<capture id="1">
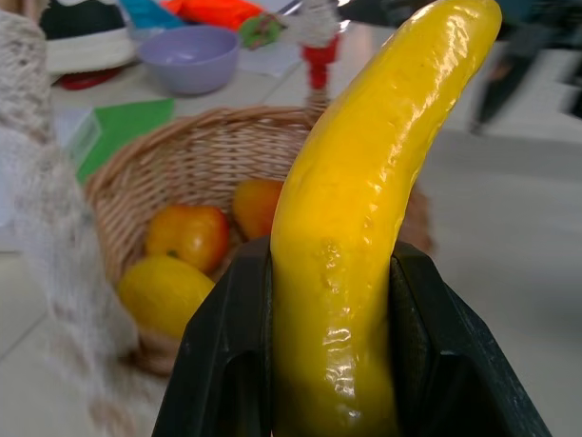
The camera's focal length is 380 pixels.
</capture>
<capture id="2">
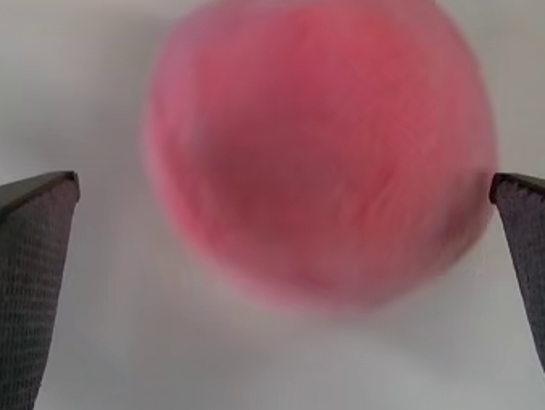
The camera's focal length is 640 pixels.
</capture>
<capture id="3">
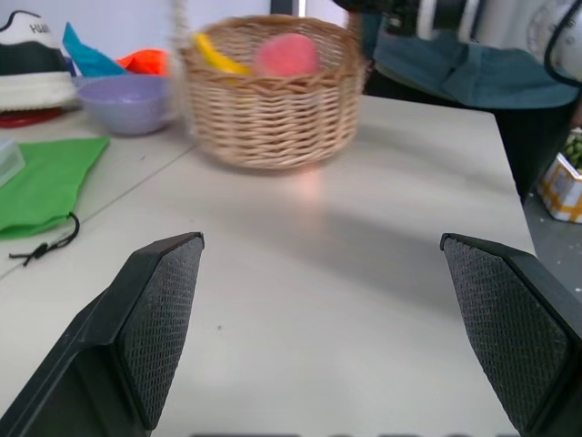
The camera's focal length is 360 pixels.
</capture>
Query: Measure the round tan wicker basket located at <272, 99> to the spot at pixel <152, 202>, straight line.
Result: 6.0 in
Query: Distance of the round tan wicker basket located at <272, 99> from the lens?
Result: 13.4 in
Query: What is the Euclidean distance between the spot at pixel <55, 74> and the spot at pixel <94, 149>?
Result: 6.4 in
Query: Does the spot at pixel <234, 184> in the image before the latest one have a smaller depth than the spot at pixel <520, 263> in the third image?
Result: no
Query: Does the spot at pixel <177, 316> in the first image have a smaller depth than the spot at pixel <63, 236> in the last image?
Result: yes
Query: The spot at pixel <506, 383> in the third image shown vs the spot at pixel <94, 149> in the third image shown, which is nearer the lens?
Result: the spot at pixel <506, 383> in the third image shown
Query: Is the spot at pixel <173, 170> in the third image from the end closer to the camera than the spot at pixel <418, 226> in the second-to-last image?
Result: no
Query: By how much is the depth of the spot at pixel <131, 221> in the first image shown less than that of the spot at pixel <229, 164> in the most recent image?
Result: 5.9 in
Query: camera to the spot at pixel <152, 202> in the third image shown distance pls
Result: 13.7 in
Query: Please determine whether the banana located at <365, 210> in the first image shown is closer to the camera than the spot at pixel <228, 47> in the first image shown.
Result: yes
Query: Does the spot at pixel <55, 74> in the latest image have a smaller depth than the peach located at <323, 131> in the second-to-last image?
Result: no
